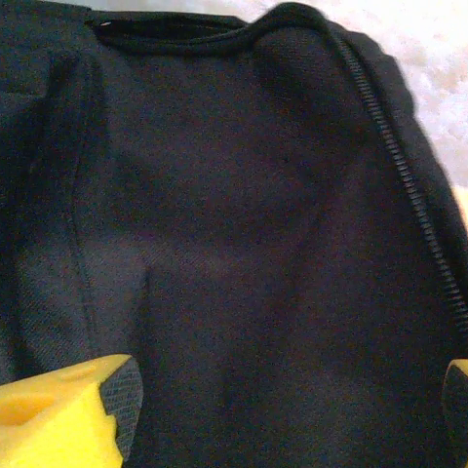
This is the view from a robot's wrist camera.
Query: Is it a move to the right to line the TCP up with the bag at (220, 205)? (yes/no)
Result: No.
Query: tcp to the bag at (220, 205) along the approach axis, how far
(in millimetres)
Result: 155 mm.
